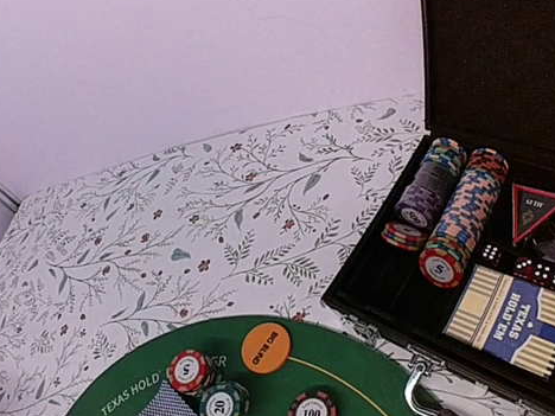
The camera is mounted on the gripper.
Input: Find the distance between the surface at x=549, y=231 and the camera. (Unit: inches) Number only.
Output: 11.6
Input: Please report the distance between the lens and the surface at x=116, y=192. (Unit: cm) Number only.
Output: 64.0
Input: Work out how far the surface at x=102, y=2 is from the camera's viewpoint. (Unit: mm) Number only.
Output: 445
